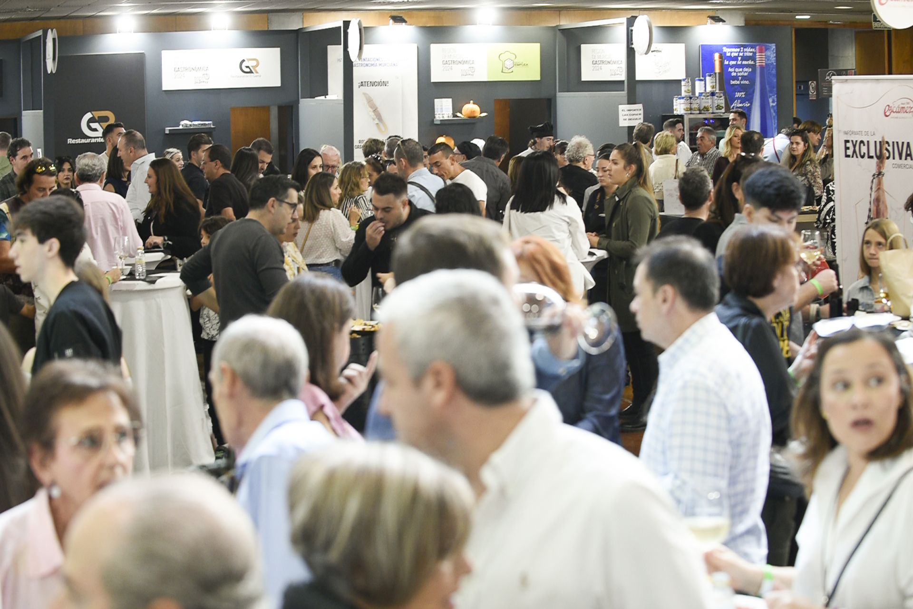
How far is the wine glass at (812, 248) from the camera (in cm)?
477.3
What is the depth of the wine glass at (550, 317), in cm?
219.9
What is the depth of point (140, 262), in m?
6.309
